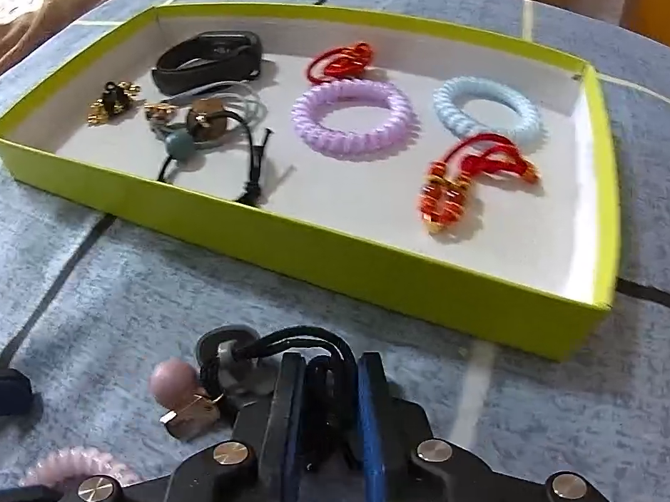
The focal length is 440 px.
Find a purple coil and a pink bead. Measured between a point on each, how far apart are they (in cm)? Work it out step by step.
Purple coil: pixel (320, 100), depth ≈ 19.8 cm
Pink bead: pixel (173, 383), depth ≈ 11.3 cm
Gap in the image plane ≈ 11.6 cm
Depth gap = 19.8 - 11.3 = 8.5 cm
Total distance = √(gap in the image plane² + depth gap²) = √(11.6² + 8.5²) = 14.4 cm
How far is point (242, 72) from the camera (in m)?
0.215
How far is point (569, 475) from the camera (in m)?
0.065
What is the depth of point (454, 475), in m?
0.069
